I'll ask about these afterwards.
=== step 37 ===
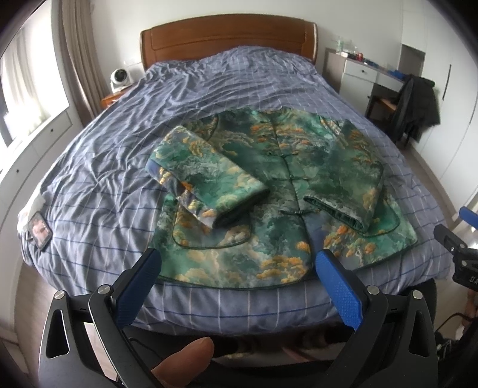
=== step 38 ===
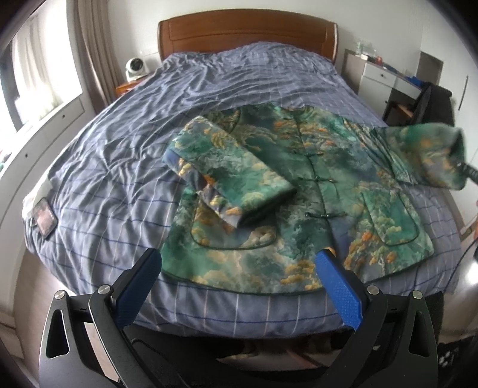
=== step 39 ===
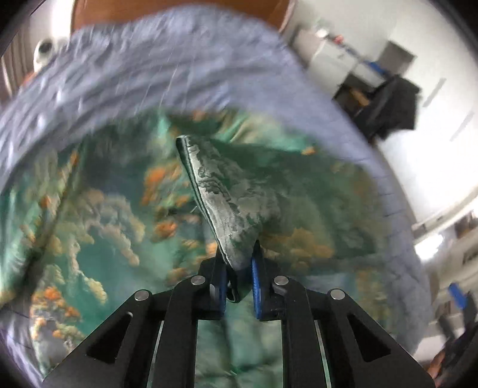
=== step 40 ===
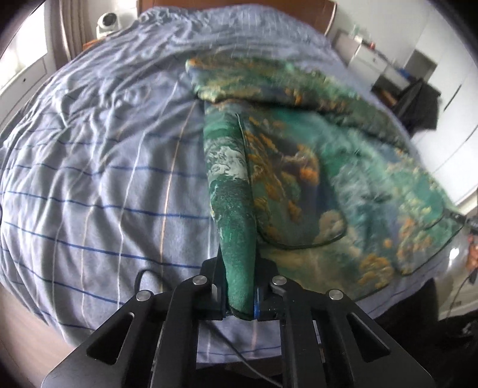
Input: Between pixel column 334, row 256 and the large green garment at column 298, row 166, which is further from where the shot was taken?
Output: the large green garment at column 298, row 166
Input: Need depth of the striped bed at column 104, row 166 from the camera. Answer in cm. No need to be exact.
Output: about 18 centimeters
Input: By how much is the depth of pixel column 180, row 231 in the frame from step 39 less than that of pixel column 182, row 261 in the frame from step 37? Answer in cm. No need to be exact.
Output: 8 centimeters
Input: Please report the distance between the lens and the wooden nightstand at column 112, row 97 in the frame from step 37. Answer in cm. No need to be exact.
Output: about 143 centimeters
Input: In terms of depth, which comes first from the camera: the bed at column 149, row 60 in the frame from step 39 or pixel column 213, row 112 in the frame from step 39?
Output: pixel column 213, row 112 in the frame from step 39
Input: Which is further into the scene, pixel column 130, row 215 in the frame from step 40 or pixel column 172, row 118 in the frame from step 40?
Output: pixel column 172, row 118 in the frame from step 40
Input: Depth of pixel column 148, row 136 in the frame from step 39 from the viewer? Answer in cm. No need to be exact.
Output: about 25 centimeters
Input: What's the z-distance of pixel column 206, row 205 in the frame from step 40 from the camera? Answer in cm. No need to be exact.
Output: about 18 centimeters
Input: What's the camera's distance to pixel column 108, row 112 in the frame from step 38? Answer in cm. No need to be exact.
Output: about 69 centimeters
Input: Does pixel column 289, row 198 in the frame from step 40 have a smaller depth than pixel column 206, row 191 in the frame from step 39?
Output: no
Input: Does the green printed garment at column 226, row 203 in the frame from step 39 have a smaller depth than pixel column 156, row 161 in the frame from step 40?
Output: yes
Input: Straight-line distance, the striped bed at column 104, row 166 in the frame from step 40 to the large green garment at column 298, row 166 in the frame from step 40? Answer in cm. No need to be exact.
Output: about 24 centimeters
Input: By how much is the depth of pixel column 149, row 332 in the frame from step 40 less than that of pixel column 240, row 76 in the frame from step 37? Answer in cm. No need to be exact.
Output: 109 centimeters
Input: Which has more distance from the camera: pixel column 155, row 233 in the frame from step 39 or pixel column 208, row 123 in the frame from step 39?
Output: pixel column 208, row 123 in the frame from step 39
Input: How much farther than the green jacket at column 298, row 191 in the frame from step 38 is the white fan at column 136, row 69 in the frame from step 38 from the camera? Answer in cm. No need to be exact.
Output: about 115 centimeters
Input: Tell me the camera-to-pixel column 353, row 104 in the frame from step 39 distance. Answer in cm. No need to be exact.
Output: about 164 centimeters
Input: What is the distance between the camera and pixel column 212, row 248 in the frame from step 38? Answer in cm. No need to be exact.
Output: about 27 centimeters
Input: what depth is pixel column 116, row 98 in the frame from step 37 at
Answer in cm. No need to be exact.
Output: about 144 centimeters
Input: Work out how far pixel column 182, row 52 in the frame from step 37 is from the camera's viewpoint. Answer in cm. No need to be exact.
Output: about 135 centimeters
